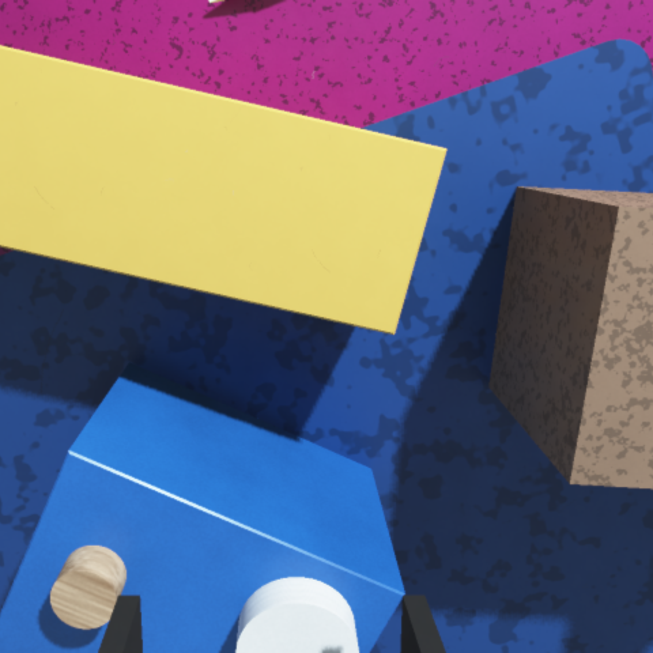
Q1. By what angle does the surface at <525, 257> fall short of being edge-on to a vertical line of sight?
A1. approximately 0 degrees

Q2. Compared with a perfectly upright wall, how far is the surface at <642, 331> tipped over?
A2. approximately 90 degrees

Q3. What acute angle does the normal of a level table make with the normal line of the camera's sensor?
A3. approximately 15 degrees

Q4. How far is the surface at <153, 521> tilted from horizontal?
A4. approximately 0 degrees

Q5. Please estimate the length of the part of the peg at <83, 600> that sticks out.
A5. approximately 0.4 in

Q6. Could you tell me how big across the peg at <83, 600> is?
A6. approximately 0.6 in

